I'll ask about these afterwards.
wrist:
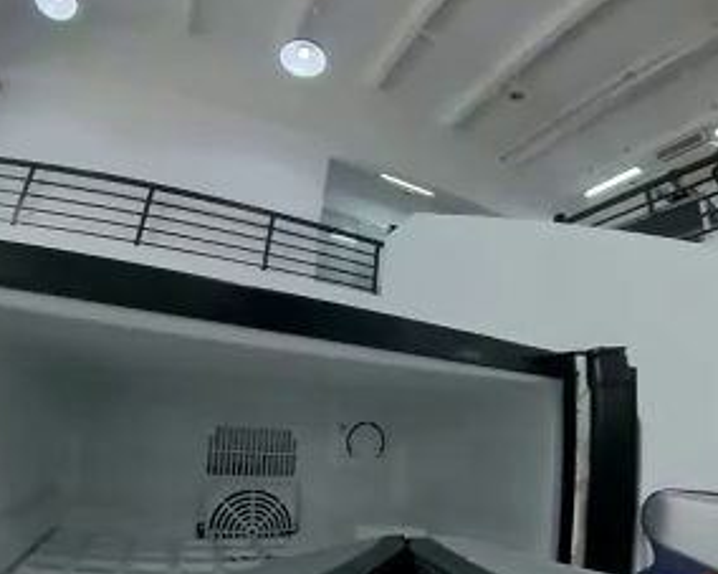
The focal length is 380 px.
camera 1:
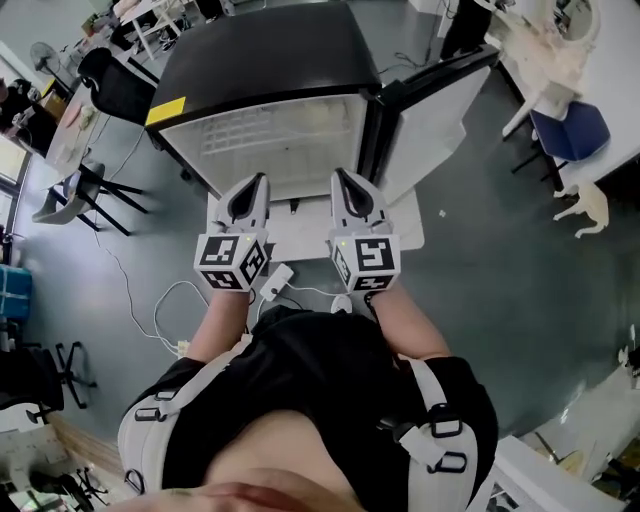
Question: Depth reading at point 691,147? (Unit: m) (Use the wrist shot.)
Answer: Point 691,147 sits about 4.12 m away.

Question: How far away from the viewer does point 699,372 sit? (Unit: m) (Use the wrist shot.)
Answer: It's about 1.38 m away.

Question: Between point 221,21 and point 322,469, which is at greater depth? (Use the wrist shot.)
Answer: Point 221,21 is further away.

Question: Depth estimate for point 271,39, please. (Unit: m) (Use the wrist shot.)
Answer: Roughly 4.47 m from the viewpoint.

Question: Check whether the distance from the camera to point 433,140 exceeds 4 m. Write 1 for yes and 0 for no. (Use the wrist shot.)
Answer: 1

